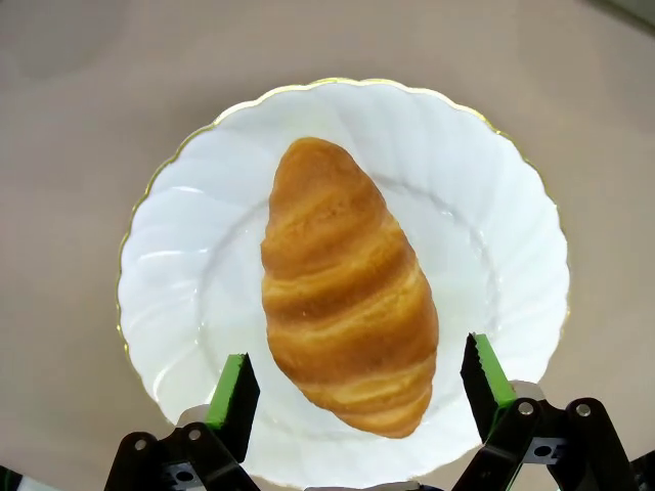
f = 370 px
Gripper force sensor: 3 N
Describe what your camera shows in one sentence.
A golden-brown croissant sits on a white, scalloped plate with a gold rim, with two black and green gripper fingers reaching in from the bottom of the view.
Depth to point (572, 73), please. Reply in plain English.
5.6 in, roughly.
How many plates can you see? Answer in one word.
One
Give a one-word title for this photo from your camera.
Croissant
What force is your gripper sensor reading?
3 N
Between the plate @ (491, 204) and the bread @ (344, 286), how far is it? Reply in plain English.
They're about 3.0 in apart.
